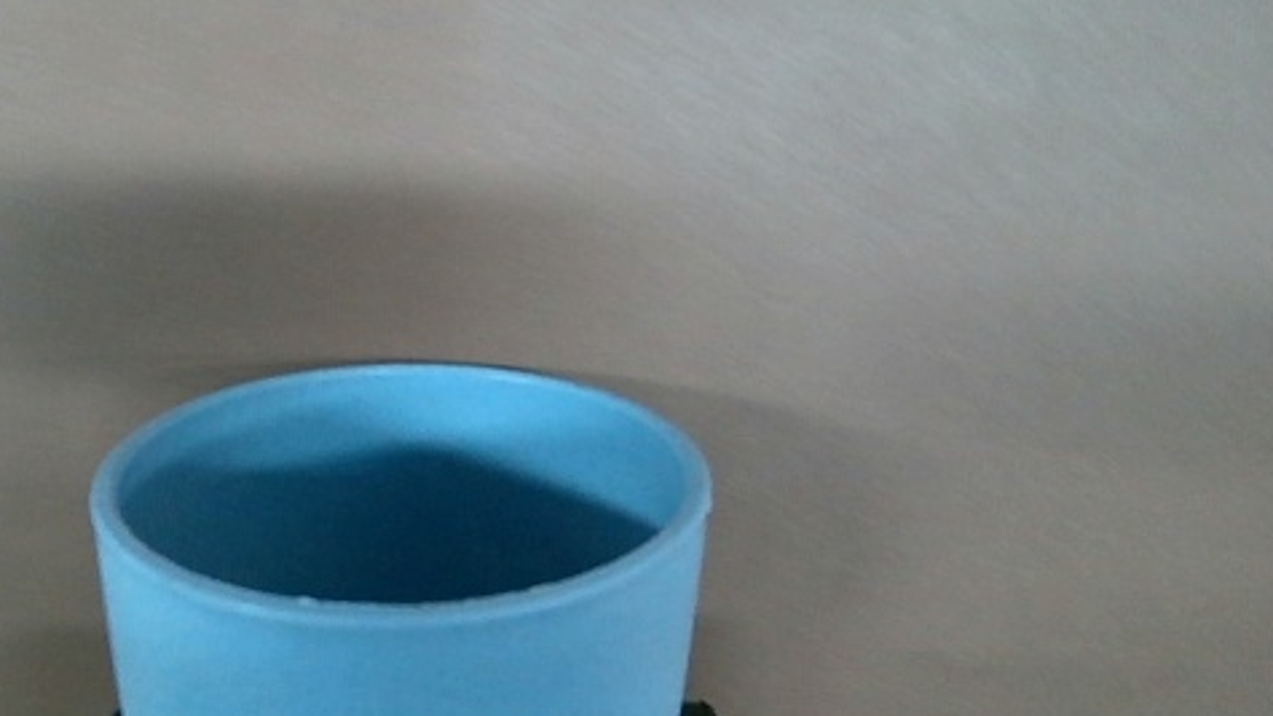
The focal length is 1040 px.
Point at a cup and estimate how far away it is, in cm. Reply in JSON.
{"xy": [403, 585], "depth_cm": 17.4}
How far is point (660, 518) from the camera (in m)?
0.145
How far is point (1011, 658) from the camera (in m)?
0.181
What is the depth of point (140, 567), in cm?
11.0
